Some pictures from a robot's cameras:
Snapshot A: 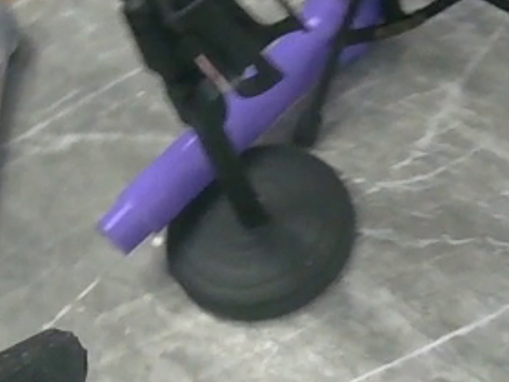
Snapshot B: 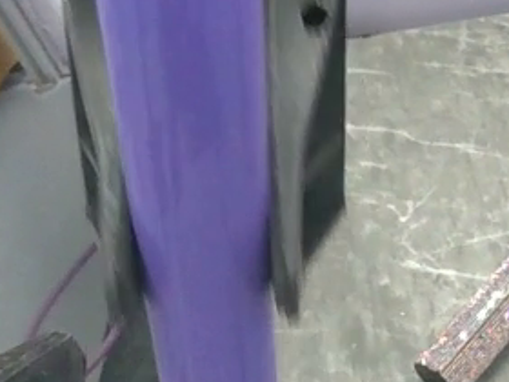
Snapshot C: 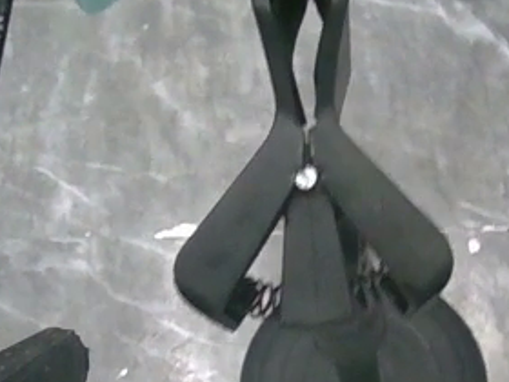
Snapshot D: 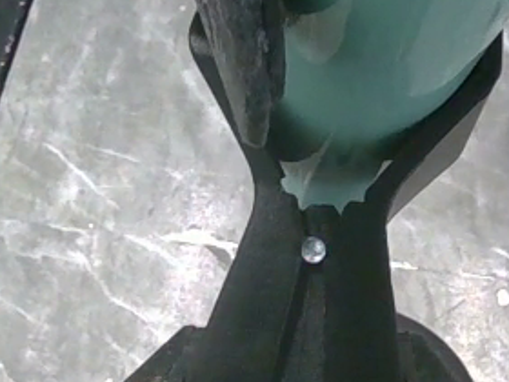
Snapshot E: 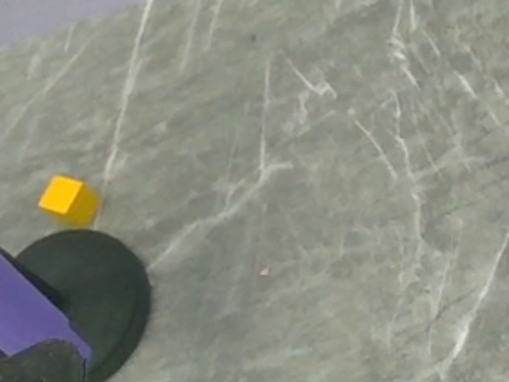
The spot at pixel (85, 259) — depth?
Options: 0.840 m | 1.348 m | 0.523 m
0.523 m
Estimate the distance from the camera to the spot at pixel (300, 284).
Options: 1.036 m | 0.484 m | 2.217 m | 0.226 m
0.484 m
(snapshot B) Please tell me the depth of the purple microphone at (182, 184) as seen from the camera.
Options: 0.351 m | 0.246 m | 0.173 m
0.173 m
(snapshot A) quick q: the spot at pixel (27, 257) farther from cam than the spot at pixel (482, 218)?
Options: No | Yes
Yes
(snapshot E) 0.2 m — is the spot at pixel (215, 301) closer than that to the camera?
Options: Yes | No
No
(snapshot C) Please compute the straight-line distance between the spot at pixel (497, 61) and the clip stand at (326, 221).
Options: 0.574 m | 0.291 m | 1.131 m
0.291 m
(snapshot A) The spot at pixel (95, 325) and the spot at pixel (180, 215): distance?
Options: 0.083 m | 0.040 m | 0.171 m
0.083 m
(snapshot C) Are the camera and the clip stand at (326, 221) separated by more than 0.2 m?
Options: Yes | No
No
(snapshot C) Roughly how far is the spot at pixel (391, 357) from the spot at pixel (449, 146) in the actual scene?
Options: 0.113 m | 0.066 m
0.113 m
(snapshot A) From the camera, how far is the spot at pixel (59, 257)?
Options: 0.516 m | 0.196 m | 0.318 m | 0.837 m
0.516 m
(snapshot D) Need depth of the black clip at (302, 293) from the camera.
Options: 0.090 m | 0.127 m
0.127 m
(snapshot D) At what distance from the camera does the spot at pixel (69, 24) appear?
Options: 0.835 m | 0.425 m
0.425 m
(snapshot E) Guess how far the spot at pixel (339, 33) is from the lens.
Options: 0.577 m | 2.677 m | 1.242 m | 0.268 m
0.577 m
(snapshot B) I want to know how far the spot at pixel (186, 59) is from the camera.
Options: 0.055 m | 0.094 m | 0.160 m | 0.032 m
0.160 m
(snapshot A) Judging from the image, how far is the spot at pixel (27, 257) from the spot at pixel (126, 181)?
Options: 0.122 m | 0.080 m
0.080 m
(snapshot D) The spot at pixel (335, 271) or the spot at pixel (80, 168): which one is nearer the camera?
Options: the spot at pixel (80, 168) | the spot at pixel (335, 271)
the spot at pixel (335, 271)
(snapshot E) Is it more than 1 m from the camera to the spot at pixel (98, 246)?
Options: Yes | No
No
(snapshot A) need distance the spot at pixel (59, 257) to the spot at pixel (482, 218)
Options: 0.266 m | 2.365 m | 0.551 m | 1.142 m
0.266 m
